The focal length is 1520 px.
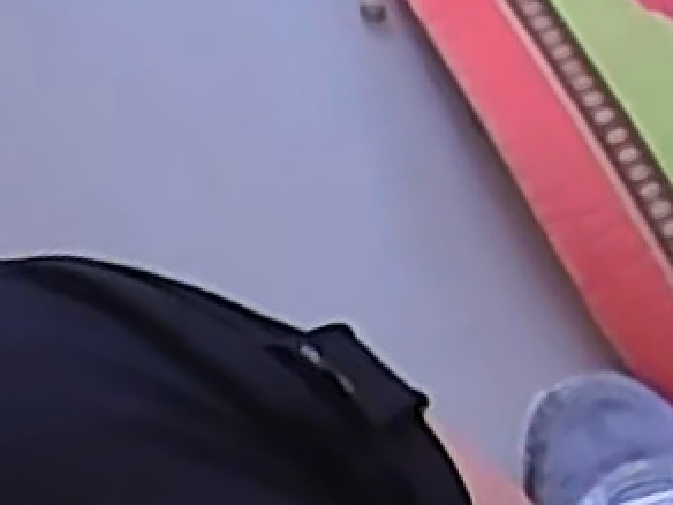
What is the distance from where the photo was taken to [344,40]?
2.547 ft

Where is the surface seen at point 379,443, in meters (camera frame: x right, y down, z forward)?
(0.011, 0.047, 0.378)

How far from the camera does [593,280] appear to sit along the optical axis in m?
0.72

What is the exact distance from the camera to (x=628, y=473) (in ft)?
2.25

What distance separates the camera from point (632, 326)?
0.71 metres

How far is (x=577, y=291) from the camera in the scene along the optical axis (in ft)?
2.38

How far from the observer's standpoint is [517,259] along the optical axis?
0.73 meters

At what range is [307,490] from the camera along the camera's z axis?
13.98 inches

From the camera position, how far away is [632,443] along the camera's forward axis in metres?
0.70

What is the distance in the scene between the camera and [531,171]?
0.73 m
